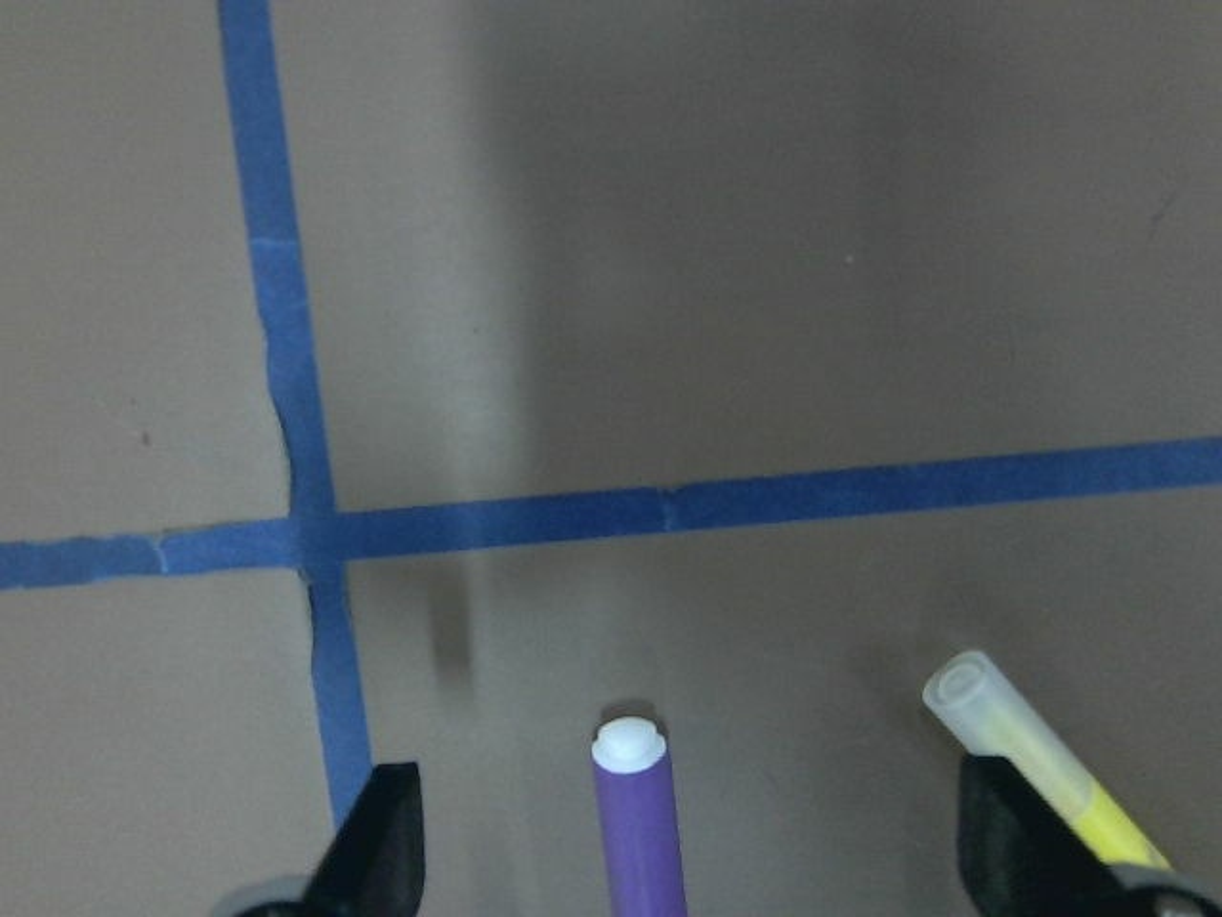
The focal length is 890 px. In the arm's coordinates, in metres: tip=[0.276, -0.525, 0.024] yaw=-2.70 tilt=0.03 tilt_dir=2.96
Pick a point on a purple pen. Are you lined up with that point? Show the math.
Purple pen: pixel (640, 824)
Going straight down, the gripper lands at: (673, 717)
Offset right in the image ~ -0.008 m
Offset up in the image ~ -0.021 m
Image right, in the arm's axes = (cos(yaw), sin(yaw)) = (cos(-2.70), sin(-2.70)) = (-0.904, -0.427)
Image up, in the arm's axes = (-sin(yaw), cos(yaw)) = (0.427, -0.904)
Move = offset right * image right + offset up * image up = -0.008 * (-0.904, -0.427) + (-0.021) * (0.427, -0.904) = (-0.002, 0.022) m
Target = tip + move = (0.276, -0.525) + (-0.002, 0.022) = (0.274, -0.503) m
Length of the move = sqrt((-0.002)**2 + 0.022**2) = 0.022 m
Lined up (within 0.02 m)? 0.022 >= 0.02, so no
